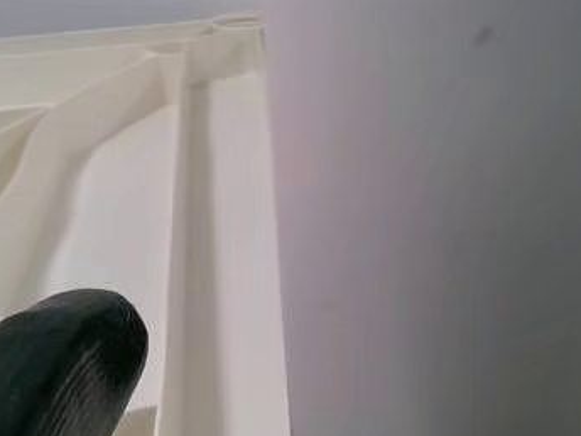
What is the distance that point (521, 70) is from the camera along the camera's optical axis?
0.134 feet

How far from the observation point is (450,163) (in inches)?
1.73

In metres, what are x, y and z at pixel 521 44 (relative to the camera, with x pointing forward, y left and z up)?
(0.040, -0.013, 0.010)

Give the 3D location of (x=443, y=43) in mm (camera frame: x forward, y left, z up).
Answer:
(41, -9, 10)

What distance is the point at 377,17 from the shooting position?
42 mm

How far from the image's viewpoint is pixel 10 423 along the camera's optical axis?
0.061 metres

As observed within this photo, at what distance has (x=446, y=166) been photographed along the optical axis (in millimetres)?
44

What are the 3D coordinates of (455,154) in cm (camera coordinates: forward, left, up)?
(4.4, -1.0, 0.4)

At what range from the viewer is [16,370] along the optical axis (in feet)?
0.222

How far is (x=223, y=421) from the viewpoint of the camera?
179mm

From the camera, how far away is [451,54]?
41mm

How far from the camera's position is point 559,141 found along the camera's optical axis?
4.3 centimetres
